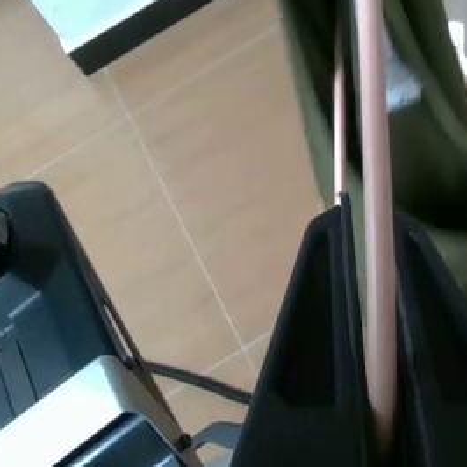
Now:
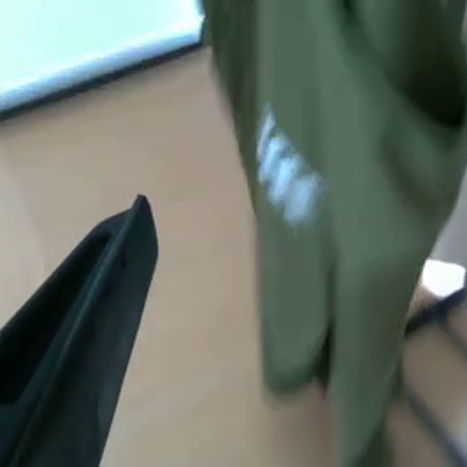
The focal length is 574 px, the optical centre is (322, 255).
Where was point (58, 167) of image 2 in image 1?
[170, 87]
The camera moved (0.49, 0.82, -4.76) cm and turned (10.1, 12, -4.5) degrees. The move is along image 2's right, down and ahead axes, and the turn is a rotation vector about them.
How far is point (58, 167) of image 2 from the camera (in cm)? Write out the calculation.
Same point in image 1: (170, 87)
Lens distortion: small
Corrected for the turn = (170, 87) rotated by (-10.1, -12, 4.5) degrees = (51, 167)
Disparity in x = 51 - 58 = -7 px, too small to triangulate
Depth ≈ 162.1 cm
